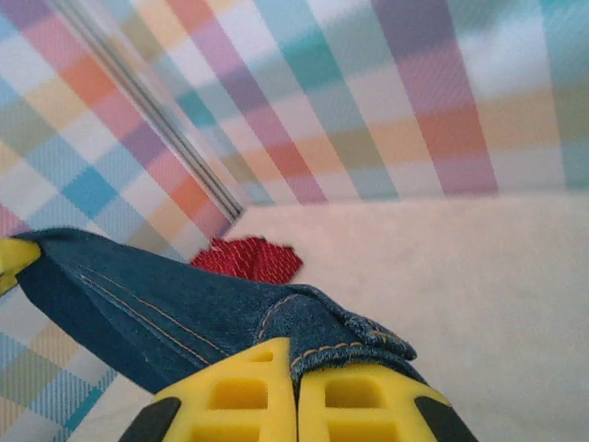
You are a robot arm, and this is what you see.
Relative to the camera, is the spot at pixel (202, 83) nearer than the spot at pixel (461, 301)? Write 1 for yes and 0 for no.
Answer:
0
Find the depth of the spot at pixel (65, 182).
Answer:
754 mm
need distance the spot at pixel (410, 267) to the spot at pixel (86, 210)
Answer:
676 mm
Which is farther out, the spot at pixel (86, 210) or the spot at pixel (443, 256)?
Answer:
the spot at pixel (86, 210)
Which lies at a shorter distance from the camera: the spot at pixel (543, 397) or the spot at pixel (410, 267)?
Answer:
the spot at pixel (543, 397)
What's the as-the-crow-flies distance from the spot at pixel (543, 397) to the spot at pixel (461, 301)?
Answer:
140 mm
